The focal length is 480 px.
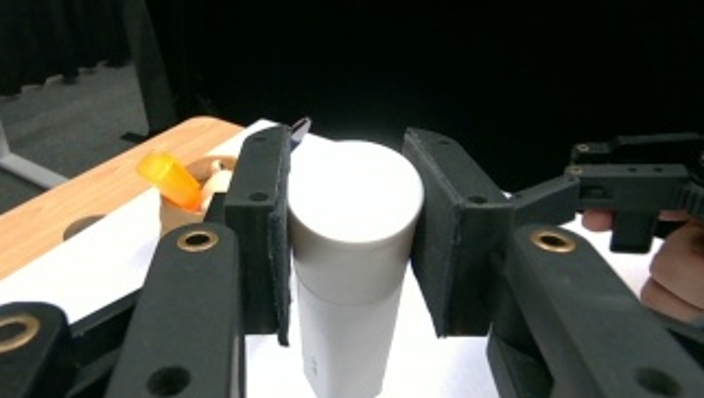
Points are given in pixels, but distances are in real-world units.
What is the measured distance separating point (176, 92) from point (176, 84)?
0.03 metres

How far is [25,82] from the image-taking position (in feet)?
6.64

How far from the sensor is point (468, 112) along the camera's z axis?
1.02m

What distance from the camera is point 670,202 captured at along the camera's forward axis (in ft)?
0.73

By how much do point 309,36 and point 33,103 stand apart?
5.027ft

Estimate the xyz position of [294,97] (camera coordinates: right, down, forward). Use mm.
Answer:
(-159, -278, 1285)

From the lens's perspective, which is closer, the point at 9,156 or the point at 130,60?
the point at 9,156

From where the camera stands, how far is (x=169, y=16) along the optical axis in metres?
1.30

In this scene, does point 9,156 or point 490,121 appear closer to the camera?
point 490,121

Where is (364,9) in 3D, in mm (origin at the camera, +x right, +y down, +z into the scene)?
(26, -421, 1052)

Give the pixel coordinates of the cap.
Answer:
[353, 215]

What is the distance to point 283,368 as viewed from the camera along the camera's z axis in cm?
29.0

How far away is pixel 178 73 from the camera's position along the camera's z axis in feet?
4.52

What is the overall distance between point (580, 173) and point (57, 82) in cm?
255.7

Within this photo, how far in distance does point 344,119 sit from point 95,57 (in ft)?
5.81

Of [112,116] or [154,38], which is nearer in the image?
[154,38]

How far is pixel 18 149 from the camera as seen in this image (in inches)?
65.21

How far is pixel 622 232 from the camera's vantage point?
236 mm
